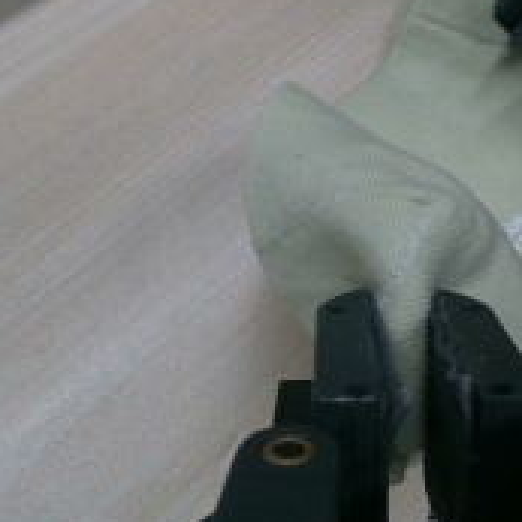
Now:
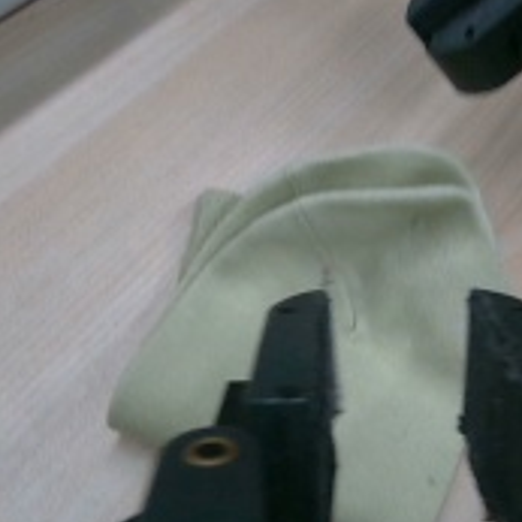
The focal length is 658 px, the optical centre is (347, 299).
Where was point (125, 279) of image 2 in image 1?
[293, 55]
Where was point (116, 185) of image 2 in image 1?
out of view
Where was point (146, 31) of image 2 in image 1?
out of view
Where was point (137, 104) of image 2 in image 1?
out of view
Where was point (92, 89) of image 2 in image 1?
out of view
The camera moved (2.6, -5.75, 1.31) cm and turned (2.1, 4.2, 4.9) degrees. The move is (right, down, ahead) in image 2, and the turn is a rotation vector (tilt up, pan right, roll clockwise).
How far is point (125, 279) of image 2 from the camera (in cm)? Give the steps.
Match in image 1: (293, 55)
Lens distortion: small
Corrected for the turn = (293, 55) rotated by (-2.1, -4.2, -4.9) degrees = (225, 87)
Disparity in y = 87 - 279 = -192 px
Pixels from centre = 87 - 299 = -212 px
Depth = (focal length * move down - pixels from centre * move ahead) / disparity = (658 * (-5.75) - (-212) * 1.31) / (-192) = (-3783.5 - (-277.72)) / (-192) = -3505.78 / (-192) = 18.3 cm
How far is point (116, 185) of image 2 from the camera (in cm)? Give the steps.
Match in image 1: out of view, so can't triangulate
Depth by eye ~ 19.4 cm
